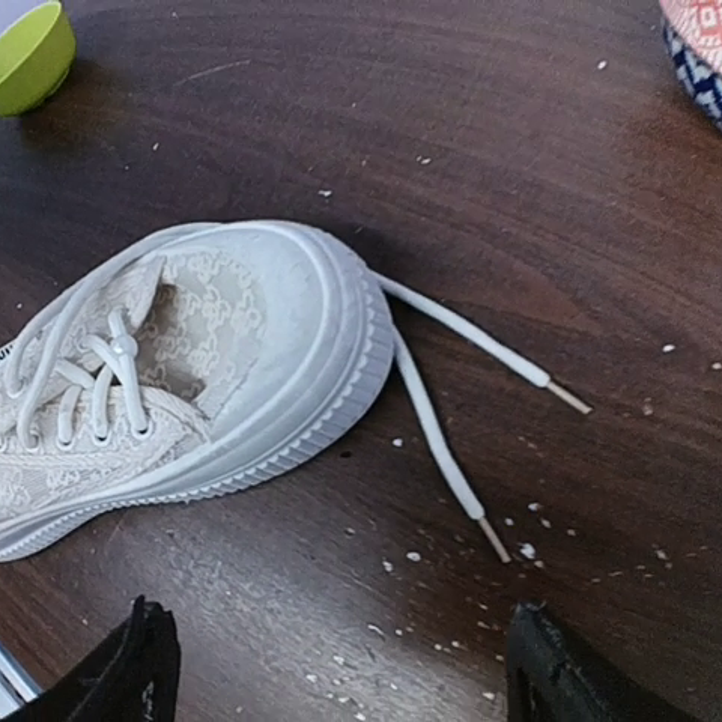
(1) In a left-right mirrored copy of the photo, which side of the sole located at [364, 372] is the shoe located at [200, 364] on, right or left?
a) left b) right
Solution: b
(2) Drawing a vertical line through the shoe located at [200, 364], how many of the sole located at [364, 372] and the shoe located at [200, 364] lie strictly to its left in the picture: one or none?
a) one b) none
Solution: b
